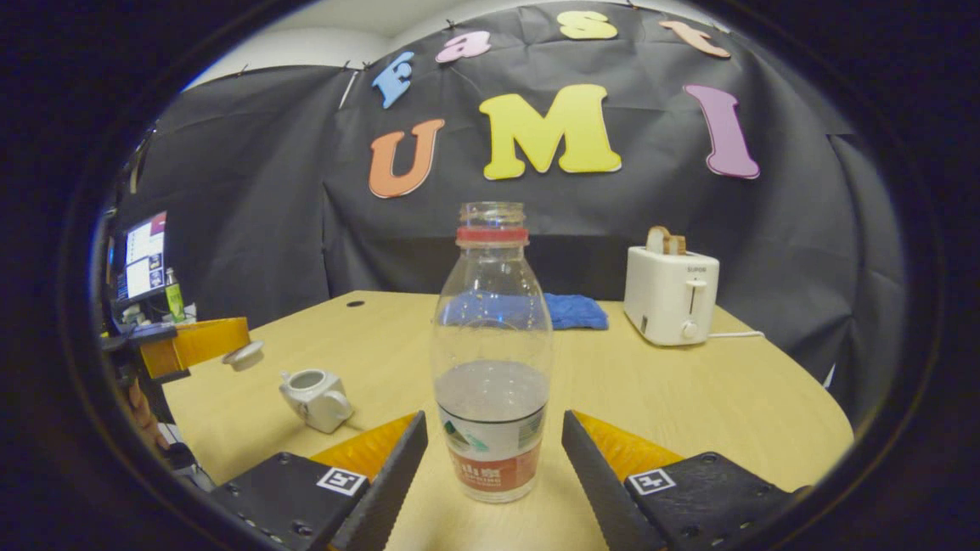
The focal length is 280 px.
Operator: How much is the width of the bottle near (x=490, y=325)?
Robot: Around 55 mm, I'd say.
